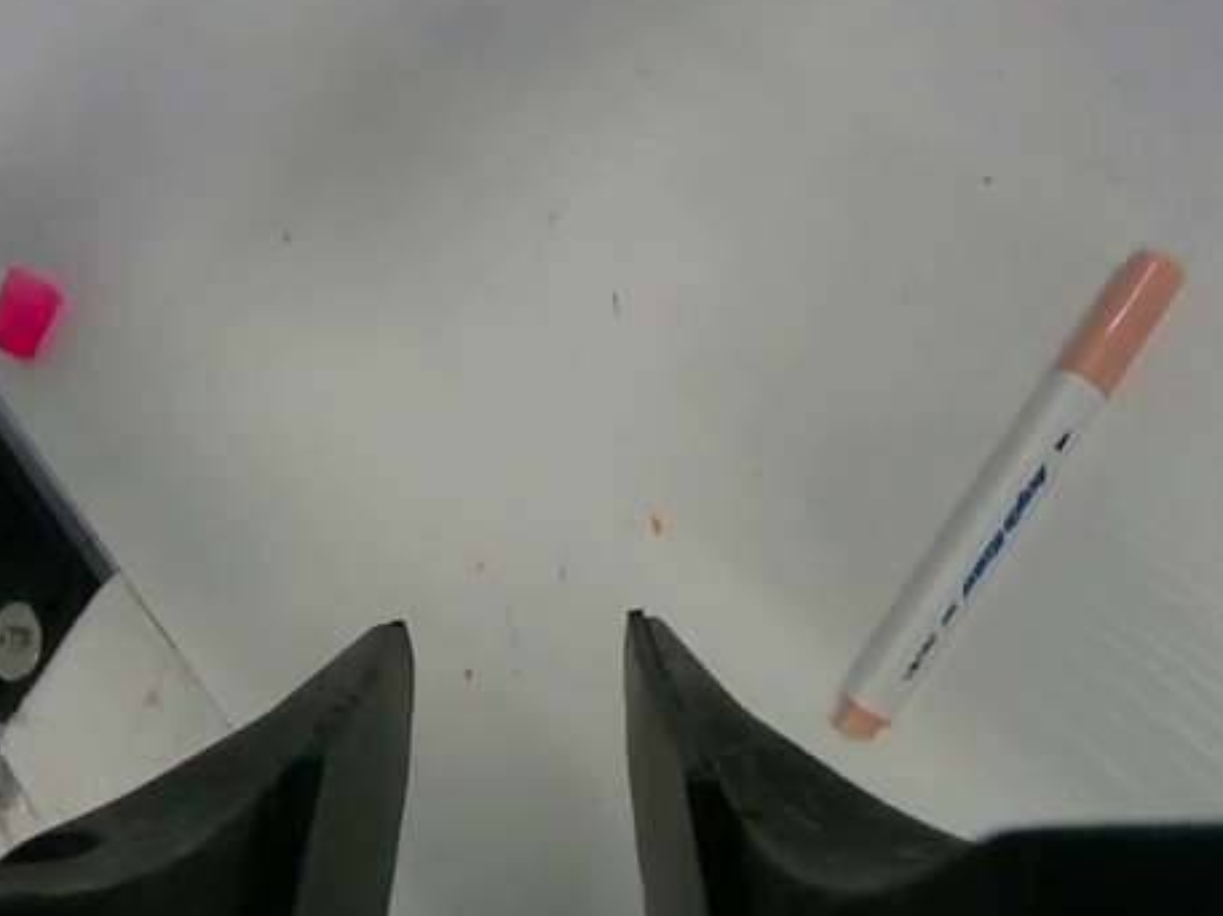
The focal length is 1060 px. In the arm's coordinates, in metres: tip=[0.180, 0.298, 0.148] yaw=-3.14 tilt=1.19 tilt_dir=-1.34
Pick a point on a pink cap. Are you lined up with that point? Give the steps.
Pink cap: pixel (28, 303)
Spot straight below the gripper: (791, 700)
Gap right in the picture ≈ -0.290 m
Gap up in the picture ≈ 0.165 m
Picture right, in the arm's axes = (cos(yaw), sin(yaw)) = (cos(-3.14), sin(-3.14)) = (-1.000, -0.002)
Picture up, in the arm's axes = (-sin(yaw), cos(yaw)) = (0.002, -1.000)
Move = gap right × picture right + gap up × picture up = -0.290 × (-1.000, -0.002) + 0.165 × (0.002, -1.000) = (0.290, -0.164) m
Goal = tip + move = (0.180, 0.298) + (0.290, -0.164) = (0.470, 0.134) m
Distance to move = √(0.290² + (-0.164)²) = 0.333 m
Lined up (within 0.02 m)? 0.333 ≥ 0.02, so no
